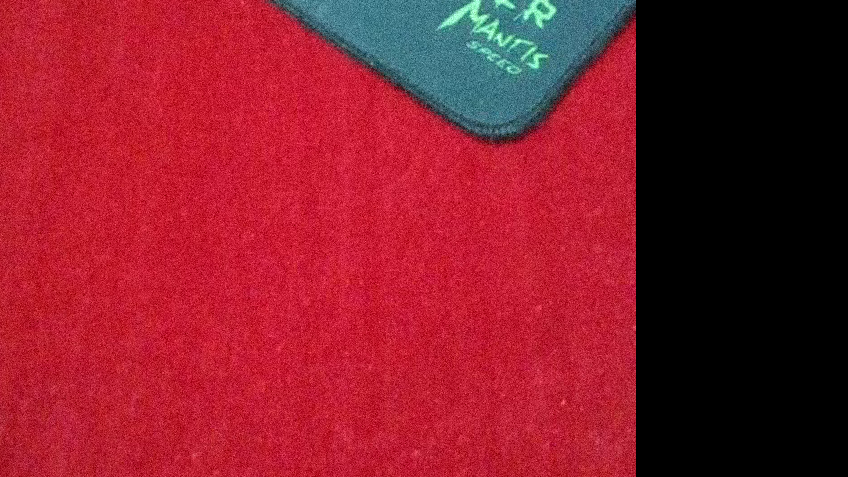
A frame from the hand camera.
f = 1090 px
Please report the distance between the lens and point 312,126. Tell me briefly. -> Measured from the camera, point 312,126 is 40.0 cm away.
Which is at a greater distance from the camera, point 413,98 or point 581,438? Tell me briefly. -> For point 413,98 versus point 581,438, the deeper object is point 413,98.
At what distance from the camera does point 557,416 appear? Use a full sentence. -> As far as I can tell, point 557,416 is 34.8 cm from the camera.
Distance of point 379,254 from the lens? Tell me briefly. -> Looking through the camera, point 379,254 is about 37.6 cm away.
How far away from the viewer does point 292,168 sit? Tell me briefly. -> The camera is separated from point 292,168 by 39.3 cm.
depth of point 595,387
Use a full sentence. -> The estimated depth of point 595,387 from the camera is 35.1 cm.
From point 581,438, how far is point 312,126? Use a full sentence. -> The direct distance between point 581,438 and point 312,126 works out to 14.5 cm.
